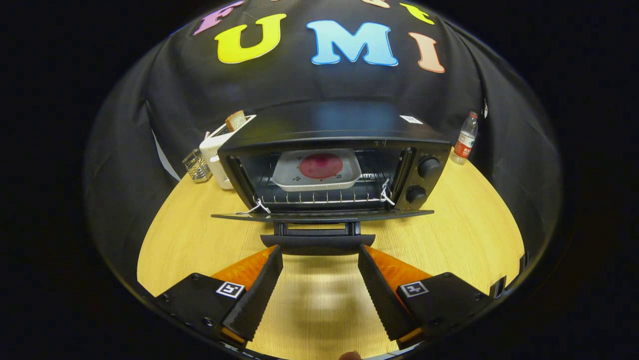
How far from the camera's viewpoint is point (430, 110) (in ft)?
1.874

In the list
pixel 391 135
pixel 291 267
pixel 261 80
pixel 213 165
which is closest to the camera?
pixel 391 135

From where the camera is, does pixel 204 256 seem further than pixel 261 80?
No

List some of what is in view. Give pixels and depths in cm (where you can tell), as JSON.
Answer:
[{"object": "oven", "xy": [329, 164]}, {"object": "door handle", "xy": [317, 243], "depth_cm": 14.4}]

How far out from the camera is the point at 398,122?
0.196 meters

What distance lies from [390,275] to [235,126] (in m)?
0.411

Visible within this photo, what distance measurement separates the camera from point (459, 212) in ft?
0.806

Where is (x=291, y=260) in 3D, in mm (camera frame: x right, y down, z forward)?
(-49, 136, 216)

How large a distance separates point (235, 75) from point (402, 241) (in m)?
0.813

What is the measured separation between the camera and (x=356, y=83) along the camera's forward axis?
1.677 ft

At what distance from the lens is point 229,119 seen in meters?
0.299

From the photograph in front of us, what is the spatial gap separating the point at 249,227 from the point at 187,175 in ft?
1.256

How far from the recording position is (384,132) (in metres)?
0.166

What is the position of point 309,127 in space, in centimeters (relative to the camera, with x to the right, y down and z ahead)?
(-1.8, -7.6, 18.4)

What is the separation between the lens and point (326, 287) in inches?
7.06

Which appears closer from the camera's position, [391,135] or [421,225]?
[391,135]

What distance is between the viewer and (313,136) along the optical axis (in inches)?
6.33

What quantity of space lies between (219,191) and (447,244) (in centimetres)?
50.6
